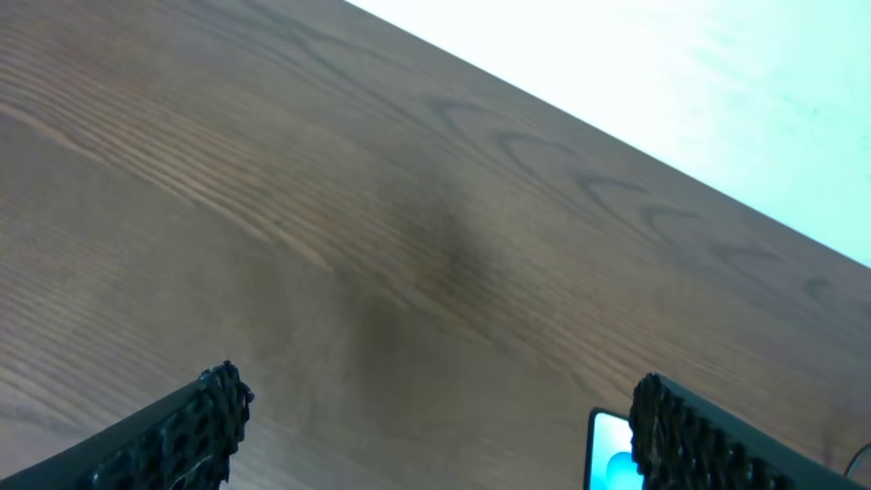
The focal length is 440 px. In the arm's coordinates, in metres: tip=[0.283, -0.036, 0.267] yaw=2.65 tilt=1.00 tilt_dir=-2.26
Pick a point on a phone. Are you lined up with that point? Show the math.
Phone: pixel (613, 470)
Going straight down, the gripper lands at: (327, 467)
Gap right in the picture ≈ 0.243 m
Gap up in the picture ≈ 0.002 m
Picture right, in the arm's axes = (cos(yaw), sin(yaw)) = (cos(2.65), sin(2.65)) = (-0.882, 0.472)
Picture up, in the arm's axes = (-sin(yaw), cos(yaw)) = (-0.472, -0.882)
Move = gap right × picture right + gap up × picture up = 0.243 × (-0.882, 0.472) + 0.002 × (-0.472, -0.882) = (-0.215, 0.113) m
Goal = tip + move = (0.283, -0.036) + (-0.215, 0.113) = (0.068, 0.077) m
Distance to move = √((-0.215)² + 0.113²) = 0.243 m
Lined up (within 0.02 m)? 0.243 ≥ 0.02, so no
